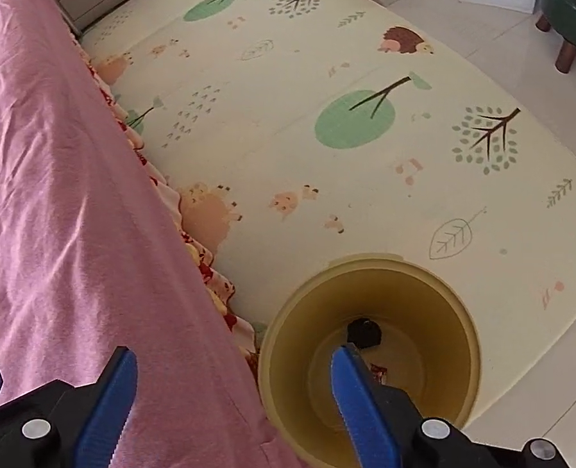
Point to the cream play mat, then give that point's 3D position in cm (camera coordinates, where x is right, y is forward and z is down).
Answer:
(363, 77), at (20.8, 97.3, -41.0)

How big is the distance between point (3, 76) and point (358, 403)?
2.120 feet

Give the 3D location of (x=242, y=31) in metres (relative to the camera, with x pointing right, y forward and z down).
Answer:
(-0.128, 1.143, -0.652)

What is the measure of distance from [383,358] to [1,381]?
2.096 ft

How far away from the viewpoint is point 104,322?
0.875ft

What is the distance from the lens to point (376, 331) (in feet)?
2.294

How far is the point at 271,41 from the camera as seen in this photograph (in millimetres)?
1096

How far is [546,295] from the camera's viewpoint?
26.79 inches

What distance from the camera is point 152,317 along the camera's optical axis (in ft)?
0.989

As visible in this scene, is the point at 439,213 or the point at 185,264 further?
the point at 439,213

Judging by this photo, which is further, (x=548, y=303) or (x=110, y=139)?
(x=548, y=303)

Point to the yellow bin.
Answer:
(371, 367)

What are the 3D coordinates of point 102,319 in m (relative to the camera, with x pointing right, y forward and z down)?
(-0.139, 0.268, 0.064)

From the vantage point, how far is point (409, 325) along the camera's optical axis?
2.183ft

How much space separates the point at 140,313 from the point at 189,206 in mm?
638

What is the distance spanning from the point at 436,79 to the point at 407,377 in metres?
0.734

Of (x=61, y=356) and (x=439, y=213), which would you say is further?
(x=439, y=213)

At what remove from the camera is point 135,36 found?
1263 millimetres

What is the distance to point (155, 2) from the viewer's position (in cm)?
135.0
